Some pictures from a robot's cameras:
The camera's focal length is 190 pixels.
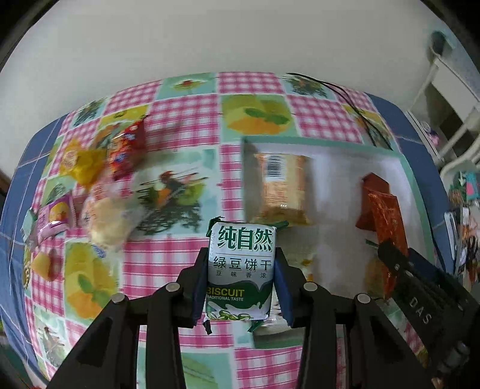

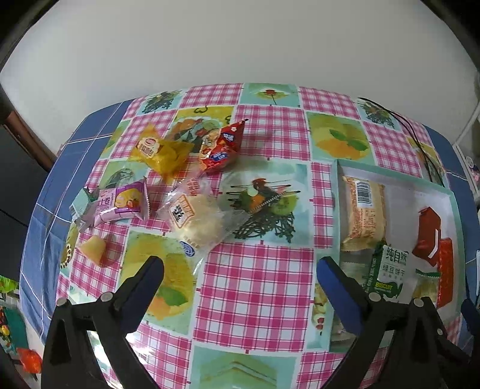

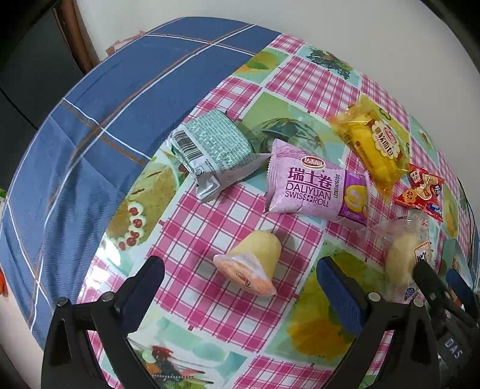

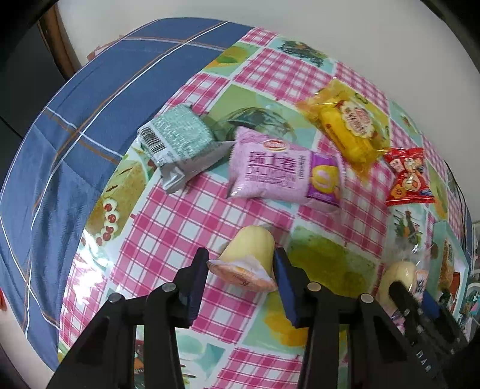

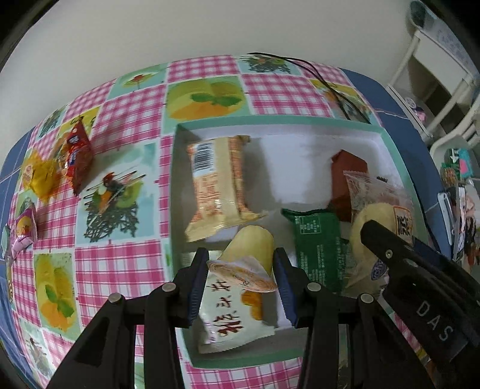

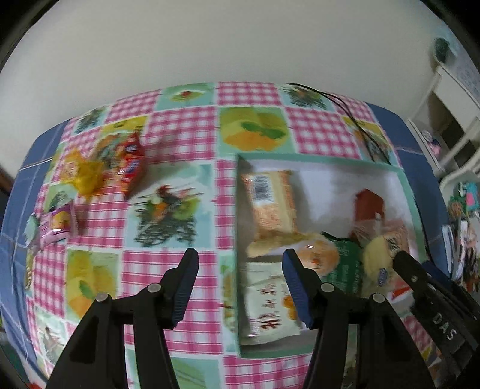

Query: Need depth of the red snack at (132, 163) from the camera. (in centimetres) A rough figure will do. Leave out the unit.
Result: 20
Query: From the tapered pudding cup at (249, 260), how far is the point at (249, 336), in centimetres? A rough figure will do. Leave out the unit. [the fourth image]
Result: 8
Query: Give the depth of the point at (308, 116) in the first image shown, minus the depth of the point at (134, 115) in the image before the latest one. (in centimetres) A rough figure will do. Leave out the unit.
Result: 6
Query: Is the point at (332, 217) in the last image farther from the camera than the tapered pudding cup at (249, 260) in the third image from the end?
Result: Yes.
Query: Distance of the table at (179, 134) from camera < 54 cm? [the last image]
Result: Yes.
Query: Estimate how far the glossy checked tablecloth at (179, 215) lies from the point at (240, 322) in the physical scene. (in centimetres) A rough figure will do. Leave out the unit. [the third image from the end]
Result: 10
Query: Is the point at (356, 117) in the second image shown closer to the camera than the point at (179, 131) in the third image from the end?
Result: No.
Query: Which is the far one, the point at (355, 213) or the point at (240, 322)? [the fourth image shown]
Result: point at (355, 213)
